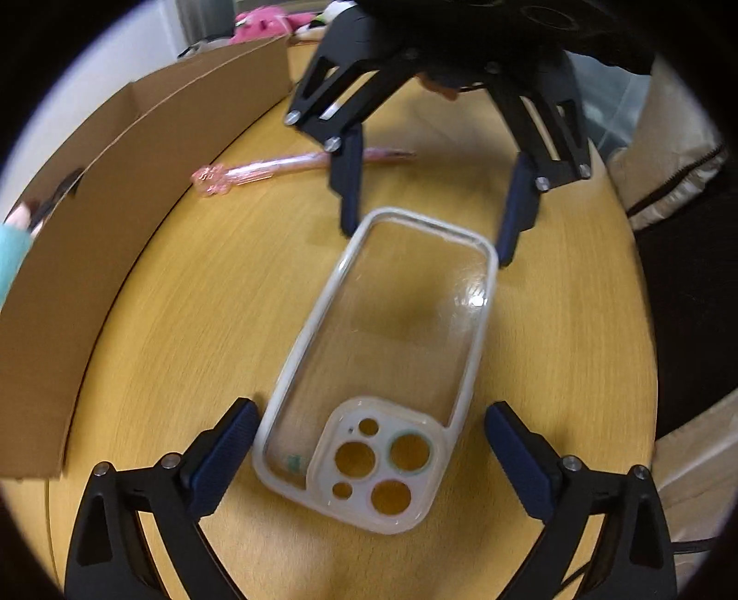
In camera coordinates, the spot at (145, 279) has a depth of 15cm.
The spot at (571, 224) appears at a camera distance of 17cm.
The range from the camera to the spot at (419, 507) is 10cm.
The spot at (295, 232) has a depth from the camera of 16cm.
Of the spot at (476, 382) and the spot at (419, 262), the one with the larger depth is the spot at (419, 262).
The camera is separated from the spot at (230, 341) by 13cm.
